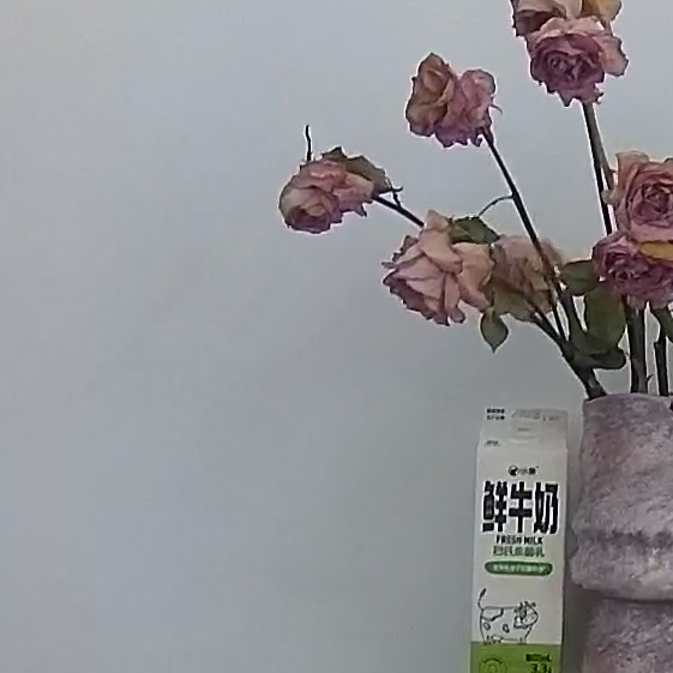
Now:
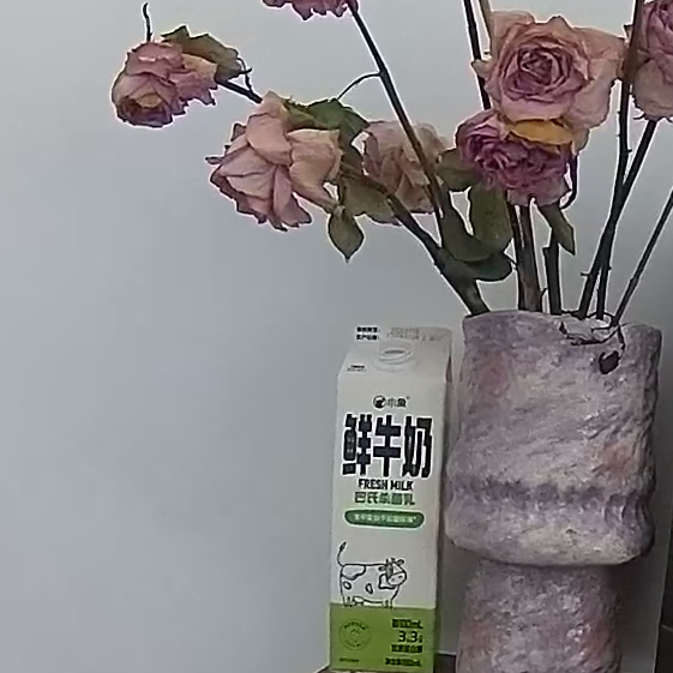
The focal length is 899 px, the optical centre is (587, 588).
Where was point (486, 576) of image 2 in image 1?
[608, 613]
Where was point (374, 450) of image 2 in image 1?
[510, 511]
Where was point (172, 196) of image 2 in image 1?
[298, 293]
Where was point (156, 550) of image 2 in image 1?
[286, 607]
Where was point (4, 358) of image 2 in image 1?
[130, 435]
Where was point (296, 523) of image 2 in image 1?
[422, 581]
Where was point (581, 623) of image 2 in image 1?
out of view
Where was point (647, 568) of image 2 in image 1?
out of view
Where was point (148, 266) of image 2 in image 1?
[276, 355]
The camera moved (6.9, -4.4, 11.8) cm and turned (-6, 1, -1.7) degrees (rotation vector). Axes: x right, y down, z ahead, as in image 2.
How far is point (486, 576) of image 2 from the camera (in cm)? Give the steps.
Match in image 1: (608, 613)
Lens distortion: small
Corrected for the turn = (608, 613) rotated by (6, -1, 1.7) degrees = (593, 519)
Disparity in x = 593 - 486 = 107 px
Pixels from centre = 593 - 587 = 6 px
Depth = (focal length · move right - pixels from centre · move ahead) / disparity = (899 · 6.9 - 6 · 11.8) / 107 = (6203.1 - 70.8) / 107 = 6132.3 / 107 = 57.3 cm
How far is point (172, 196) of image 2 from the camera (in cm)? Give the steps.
Match in image 1: (298, 293)
Lens distortion: too large to triangulate
Depth ≈ 65.5 cm
